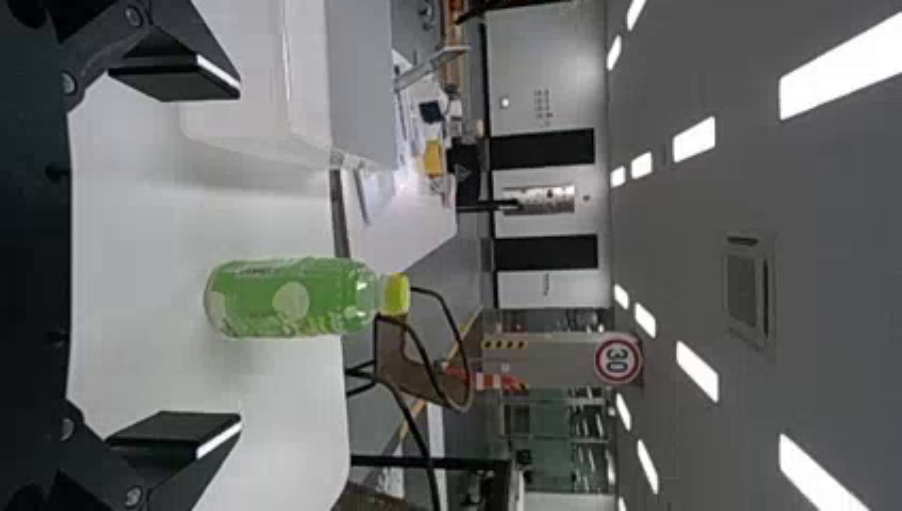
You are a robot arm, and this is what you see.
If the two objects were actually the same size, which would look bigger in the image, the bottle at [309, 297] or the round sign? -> the bottle
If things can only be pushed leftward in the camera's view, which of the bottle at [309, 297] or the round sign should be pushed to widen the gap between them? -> the bottle
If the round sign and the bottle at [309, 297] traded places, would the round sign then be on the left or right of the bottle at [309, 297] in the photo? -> left
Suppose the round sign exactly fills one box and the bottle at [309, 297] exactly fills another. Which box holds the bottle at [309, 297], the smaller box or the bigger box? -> the smaller box
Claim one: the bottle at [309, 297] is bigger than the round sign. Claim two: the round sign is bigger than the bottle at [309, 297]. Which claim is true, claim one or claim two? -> claim two
